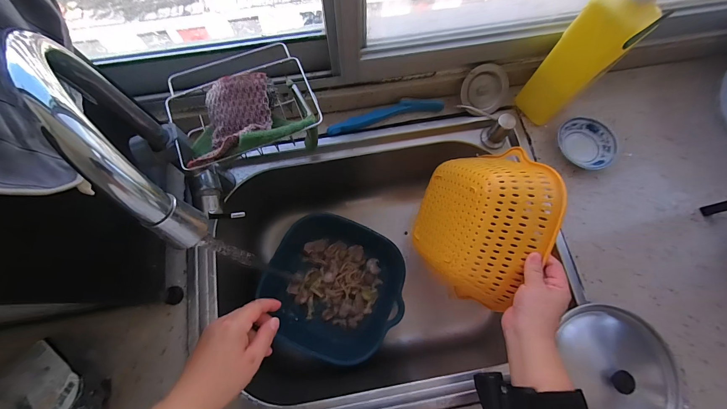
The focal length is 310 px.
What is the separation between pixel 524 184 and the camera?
39.3cm

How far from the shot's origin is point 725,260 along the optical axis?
50.1cm

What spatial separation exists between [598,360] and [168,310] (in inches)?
25.00

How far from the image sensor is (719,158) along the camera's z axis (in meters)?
0.53

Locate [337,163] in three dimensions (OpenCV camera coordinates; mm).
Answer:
(-58, -92, 698)

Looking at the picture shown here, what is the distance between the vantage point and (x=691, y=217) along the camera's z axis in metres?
0.51

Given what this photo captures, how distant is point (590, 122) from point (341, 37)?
1.473 feet

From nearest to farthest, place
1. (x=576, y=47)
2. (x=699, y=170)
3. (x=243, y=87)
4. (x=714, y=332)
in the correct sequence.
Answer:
(x=243, y=87) < (x=576, y=47) < (x=714, y=332) < (x=699, y=170)

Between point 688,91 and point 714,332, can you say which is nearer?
point 714,332

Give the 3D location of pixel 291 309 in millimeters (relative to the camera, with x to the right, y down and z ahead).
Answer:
(-149, 216, 634)

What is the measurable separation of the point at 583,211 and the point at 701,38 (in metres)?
0.35

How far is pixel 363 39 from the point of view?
0.45m

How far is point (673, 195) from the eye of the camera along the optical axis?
521 mm

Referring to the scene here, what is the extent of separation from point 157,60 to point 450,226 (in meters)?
0.50

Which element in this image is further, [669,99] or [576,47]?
[669,99]

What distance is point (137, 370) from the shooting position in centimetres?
43.9

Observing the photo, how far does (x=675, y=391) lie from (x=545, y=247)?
295mm

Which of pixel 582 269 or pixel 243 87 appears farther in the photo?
pixel 582 269

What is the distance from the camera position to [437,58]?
1.678ft

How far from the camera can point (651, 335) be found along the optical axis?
1.477 ft

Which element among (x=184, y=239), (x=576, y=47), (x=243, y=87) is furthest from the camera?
(x=576, y=47)

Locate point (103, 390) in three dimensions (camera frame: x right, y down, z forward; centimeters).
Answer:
(-32.1, 22.9, 38.1)

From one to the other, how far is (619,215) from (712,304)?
0.18 meters
